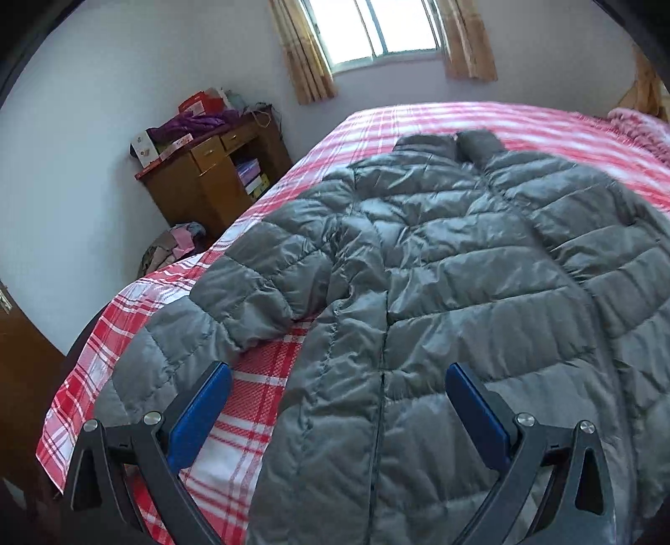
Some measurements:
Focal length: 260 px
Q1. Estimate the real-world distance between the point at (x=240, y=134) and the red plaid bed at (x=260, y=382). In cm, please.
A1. Around 185.7 cm

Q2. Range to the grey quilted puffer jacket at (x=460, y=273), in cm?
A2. Around 17.8 cm

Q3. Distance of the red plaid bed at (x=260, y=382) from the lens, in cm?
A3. Around 19.2 cm

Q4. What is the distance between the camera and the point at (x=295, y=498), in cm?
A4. Around 9.9 cm

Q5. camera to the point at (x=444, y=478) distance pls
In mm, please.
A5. Around 97 mm

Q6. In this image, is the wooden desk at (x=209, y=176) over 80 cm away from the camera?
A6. Yes

